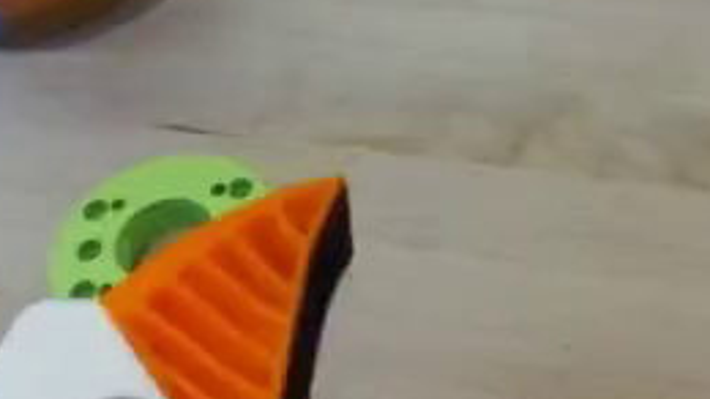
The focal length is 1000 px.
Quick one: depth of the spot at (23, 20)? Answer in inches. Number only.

20.8

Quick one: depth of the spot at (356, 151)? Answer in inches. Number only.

19.2

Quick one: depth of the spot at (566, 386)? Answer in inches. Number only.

17.2

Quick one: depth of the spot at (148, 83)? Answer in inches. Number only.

20.9

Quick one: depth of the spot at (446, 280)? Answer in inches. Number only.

18.2

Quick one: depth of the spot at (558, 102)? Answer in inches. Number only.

18.2

